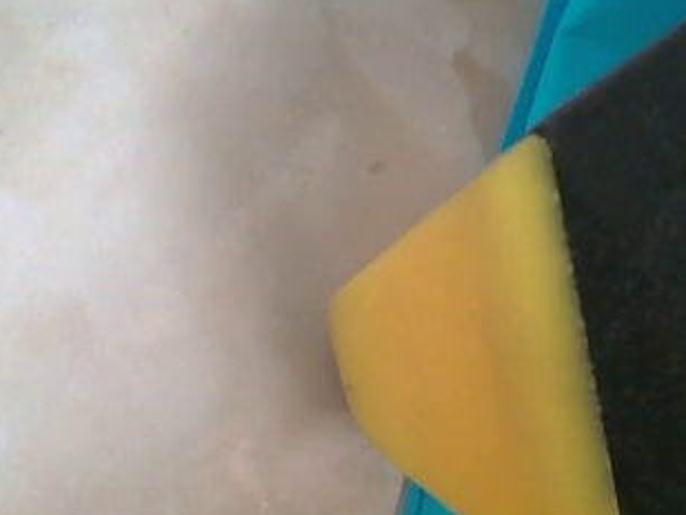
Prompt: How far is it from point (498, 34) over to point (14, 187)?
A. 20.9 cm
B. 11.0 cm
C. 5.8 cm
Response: C

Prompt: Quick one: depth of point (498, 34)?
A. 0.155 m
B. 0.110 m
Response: B

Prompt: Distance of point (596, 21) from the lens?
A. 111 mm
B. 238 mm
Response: A

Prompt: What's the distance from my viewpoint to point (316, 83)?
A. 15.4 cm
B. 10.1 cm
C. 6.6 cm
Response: B

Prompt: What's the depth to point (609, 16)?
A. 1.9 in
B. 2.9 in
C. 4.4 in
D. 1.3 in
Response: C

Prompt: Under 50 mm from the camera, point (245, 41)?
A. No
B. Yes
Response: A

